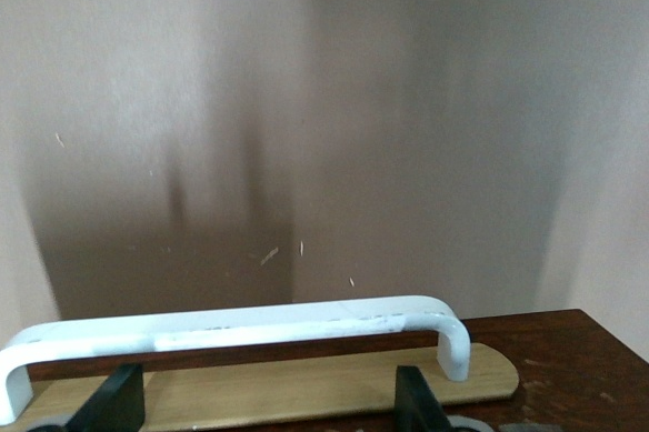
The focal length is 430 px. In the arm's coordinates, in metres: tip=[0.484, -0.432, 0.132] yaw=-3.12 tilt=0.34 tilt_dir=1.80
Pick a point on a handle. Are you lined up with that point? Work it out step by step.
Handle: at (210, 329)
Going straight down, the gripper lands at: (269, 377)
Gap right in the picture ≈ -0.018 m
Gap up in the picture ≈ 0.027 m
Picture right, in the arm's axes = (cos(yaw), sin(yaw)) = (cos(-3.12), sin(-3.12)) = (-1.000, -0.022)
Picture up, in the arm's axes = (-sin(yaw), cos(yaw)) = (0.022, -1.000)
Move = gap right × picture right + gap up × picture up = -0.018 × (-1.000, -0.022) + 0.027 × (0.022, -1.000) = (0.019, -0.027) m
Goal = tip + move = (0.484, -0.432) + (0.019, -0.027) = (0.503, -0.459) m
Distance to move = √(0.019² + (-0.027)²) = 0.033 m
Lined up (within 0.02 m)? 0.033 ≥ 0.02, so no
